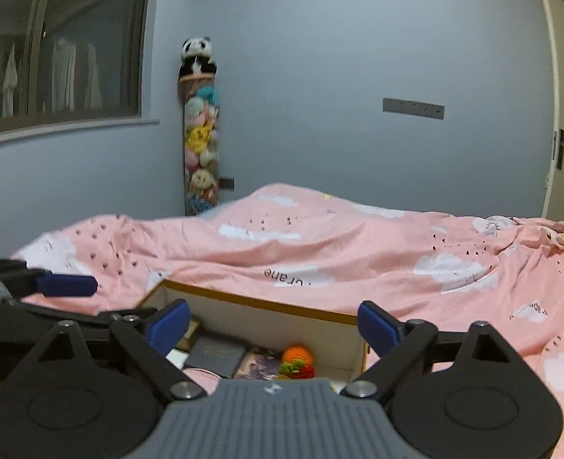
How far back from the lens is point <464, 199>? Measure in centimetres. 174.4 cm
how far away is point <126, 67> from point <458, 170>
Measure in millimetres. 2322 mm
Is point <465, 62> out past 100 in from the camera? no
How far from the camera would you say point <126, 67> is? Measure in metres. 1.590 m
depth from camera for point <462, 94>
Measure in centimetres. 156.7 cm
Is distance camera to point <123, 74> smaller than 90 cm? no
